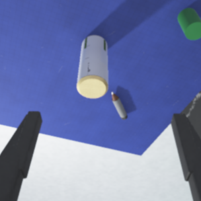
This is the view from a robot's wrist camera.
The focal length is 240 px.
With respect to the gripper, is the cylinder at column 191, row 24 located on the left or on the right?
Pretty sure it's right.
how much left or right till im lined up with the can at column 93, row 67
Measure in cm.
I'd say 2.4 cm left.
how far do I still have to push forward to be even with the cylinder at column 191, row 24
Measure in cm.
The cylinder at column 191, row 24 is 28.9 cm ahead.
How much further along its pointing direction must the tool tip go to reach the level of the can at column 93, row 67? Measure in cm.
The can at column 93, row 67 is 23.3 cm ahead.
